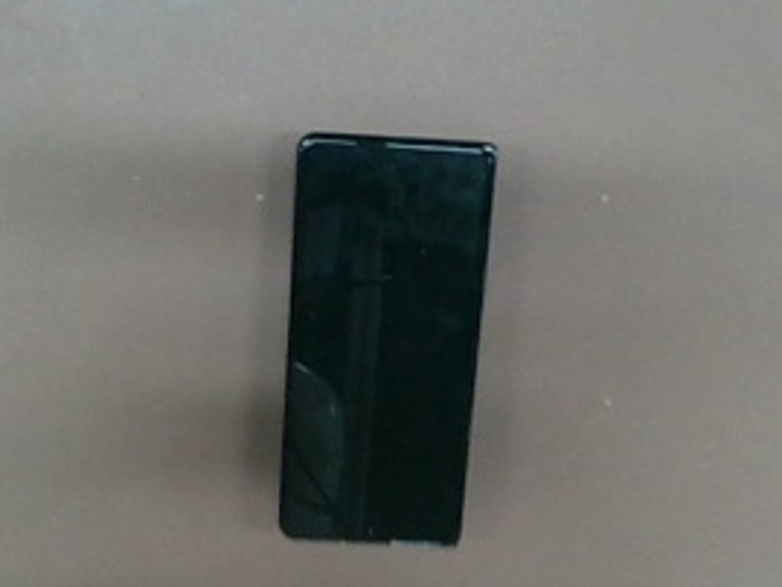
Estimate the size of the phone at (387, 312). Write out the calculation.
Physical size ≈ 15.5 cm
Edges: (375, 540), (397, 137)
Size in pixels = √((397 − 375)² + (540 − 137)²) = 404 px
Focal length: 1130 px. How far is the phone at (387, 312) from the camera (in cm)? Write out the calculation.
Distance from the camera = focal length × physical size ÷ size in pixels = 1130 × 15.5 ÷ 404 = 43.4 cm
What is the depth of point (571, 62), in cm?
40.4
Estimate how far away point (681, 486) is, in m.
0.452
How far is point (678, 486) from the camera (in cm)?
45.2
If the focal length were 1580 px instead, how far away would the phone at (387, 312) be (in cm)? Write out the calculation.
Distance from the camera = focal length × physical size ÷ size in pixels = 1580 × 15.5 ÷ 404 = 60.6 cm
